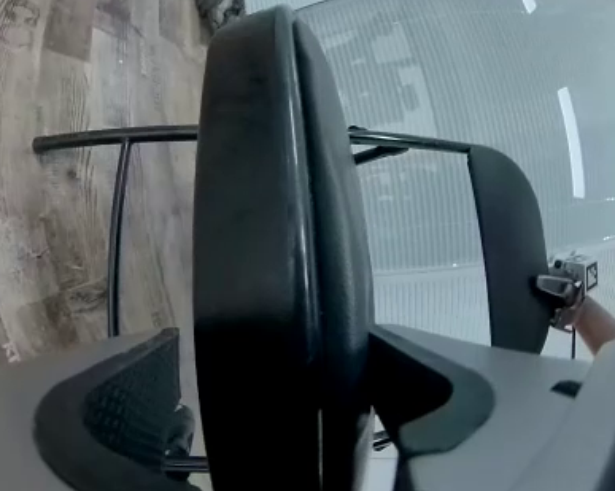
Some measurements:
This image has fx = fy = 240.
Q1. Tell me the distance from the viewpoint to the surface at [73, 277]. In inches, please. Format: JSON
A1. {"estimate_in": 11.0}

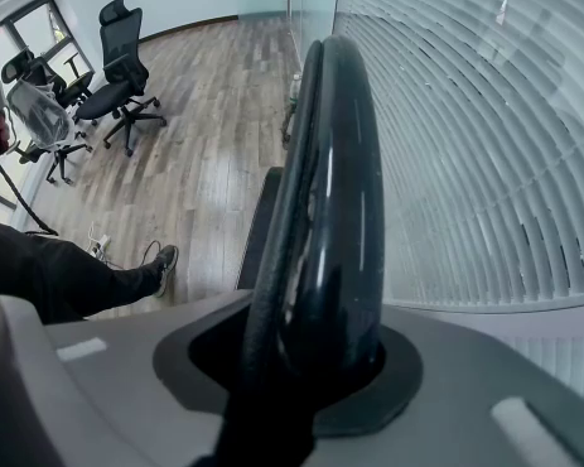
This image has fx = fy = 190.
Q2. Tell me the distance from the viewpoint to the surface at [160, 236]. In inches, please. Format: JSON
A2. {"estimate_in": 41.7}

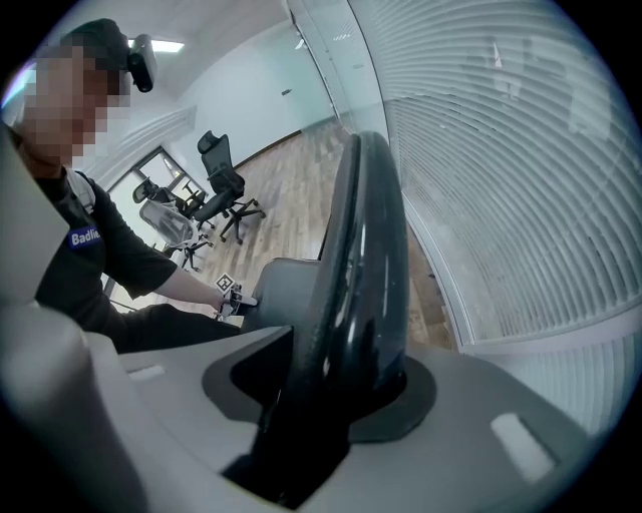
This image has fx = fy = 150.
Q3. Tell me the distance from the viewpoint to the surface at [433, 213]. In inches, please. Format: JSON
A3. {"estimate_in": 25.5}

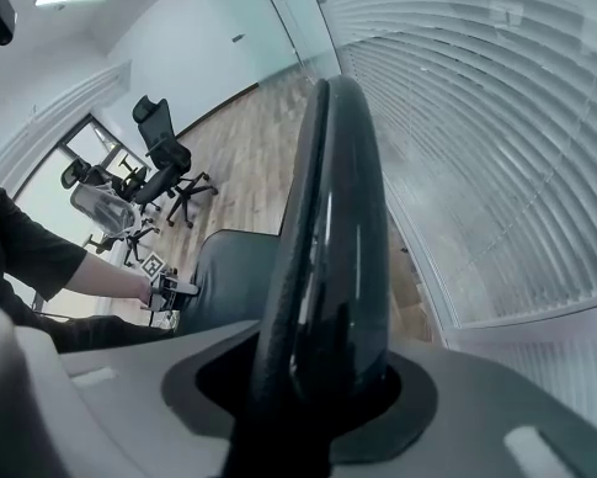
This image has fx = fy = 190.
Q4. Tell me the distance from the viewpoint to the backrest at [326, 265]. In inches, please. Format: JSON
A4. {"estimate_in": 2.9}

